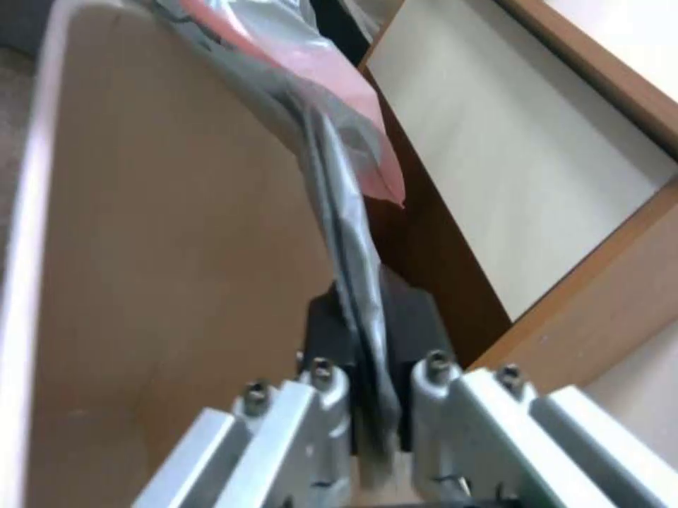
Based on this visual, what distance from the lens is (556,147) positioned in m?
0.310

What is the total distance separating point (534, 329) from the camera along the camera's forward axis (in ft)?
1.024

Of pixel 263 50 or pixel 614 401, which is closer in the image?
pixel 263 50

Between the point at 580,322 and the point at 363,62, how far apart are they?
413mm

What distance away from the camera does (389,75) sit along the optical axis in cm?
49.6

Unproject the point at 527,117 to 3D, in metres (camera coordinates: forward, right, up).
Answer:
(0.334, 0.184, 0.100)

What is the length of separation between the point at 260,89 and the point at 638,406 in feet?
2.010

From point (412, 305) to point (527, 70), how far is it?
0.320 meters

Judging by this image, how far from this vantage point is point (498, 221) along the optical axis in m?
0.339

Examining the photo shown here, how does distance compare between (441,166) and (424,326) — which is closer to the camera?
(424,326)

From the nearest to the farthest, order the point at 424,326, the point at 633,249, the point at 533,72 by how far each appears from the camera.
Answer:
1. the point at 424,326
2. the point at 633,249
3. the point at 533,72

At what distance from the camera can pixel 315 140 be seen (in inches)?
4.32

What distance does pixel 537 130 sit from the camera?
1.066ft

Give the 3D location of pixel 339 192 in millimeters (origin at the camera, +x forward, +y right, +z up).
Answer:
(108, 0, 15)

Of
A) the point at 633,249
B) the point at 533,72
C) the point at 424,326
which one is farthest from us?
the point at 533,72

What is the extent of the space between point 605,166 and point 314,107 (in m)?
0.282

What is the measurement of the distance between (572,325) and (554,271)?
2.82 inches

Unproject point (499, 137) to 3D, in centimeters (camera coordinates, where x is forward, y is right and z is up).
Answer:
(35.2, 16.4, 9.0)

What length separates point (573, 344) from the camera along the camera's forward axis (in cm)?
37.8

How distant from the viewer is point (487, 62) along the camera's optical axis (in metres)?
0.378

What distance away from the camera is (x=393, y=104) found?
0.479 m

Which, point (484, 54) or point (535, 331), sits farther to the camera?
point (484, 54)

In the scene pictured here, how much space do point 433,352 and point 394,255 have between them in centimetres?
67.8
